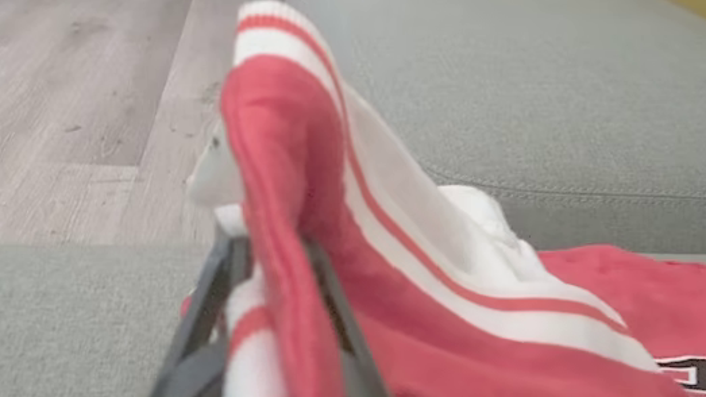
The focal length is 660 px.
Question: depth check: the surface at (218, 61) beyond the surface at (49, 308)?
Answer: Yes

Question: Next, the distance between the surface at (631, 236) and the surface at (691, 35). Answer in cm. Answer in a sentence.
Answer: distance from the surface at (631, 236) to the surface at (691, 35) is roughly 40.1 centimetres

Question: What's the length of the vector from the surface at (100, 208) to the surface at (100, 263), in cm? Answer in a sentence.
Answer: The distance separating the surface at (100, 208) and the surface at (100, 263) is roughly 73.2 centimetres.

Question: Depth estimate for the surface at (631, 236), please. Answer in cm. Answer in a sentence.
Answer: Relative to the camera, the surface at (631, 236) sits at a depth of 50.5 centimetres.

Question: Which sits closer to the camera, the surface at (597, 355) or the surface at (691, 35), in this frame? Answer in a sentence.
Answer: Between the surface at (597, 355) and the surface at (691, 35), the one more in the foreground is the surface at (597, 355).

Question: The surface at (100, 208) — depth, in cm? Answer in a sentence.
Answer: From the viewpoint of this photo, the surface at (100, 208) is 98.0 centimetres away.

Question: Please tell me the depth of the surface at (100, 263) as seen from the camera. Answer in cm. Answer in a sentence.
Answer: In this image, the depth of the surface at (100, 263) is roughly 30.0 centimetres.

